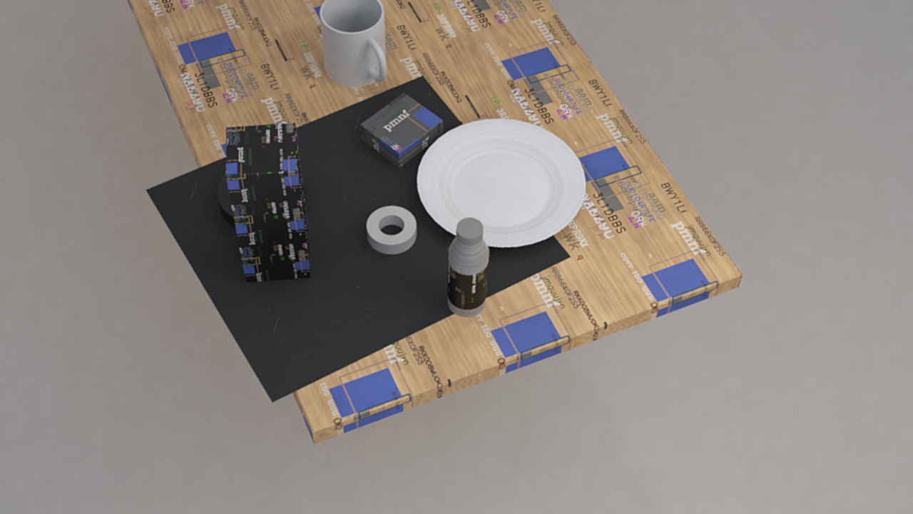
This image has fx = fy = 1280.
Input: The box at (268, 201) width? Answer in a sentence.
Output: From the image, the width of the box at (268, 201) is estimated at 0.08 metres.
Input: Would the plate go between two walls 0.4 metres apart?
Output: yes
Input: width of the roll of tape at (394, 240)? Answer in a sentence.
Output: The width across the roll of tape at (394, 240) works out to 0.06 metres.
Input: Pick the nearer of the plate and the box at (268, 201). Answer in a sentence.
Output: Between the plate and the box at (268, 201), the one closer to the camera is the box.
